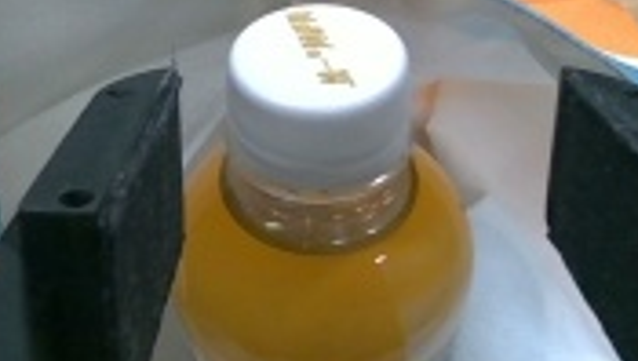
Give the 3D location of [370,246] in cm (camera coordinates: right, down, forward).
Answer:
(0.8, 1.1, 13.6)

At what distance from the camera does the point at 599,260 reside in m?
0.092

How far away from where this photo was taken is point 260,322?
13.7 centimetres

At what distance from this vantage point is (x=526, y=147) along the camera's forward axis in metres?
0.231

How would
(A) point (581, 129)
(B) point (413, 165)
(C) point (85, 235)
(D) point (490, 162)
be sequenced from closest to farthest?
(C) point (85, 235) → (A) point (581, 129) → (B) point (413, 165) → (D) point (490, 162)

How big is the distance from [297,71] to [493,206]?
0.434ft

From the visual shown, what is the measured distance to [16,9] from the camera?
17.7 cm

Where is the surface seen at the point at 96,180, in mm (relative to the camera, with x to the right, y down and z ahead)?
(-21, 0, 74)

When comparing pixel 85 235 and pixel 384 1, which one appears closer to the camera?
pixel 85 235

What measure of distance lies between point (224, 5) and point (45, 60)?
46 millimetres

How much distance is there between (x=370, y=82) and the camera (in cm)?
12.0

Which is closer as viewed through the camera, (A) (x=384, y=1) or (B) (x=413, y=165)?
(B) (x=413, y=165)

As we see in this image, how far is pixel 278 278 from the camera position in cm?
13.6

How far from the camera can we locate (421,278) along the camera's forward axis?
140 millimetres

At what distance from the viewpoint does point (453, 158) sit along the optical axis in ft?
0.787

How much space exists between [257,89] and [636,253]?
0.193ft

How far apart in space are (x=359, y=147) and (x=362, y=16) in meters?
0.020

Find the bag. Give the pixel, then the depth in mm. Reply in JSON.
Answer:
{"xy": [60, 12], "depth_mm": 183}

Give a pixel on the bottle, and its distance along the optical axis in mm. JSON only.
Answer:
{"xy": [326, 249], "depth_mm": 134}
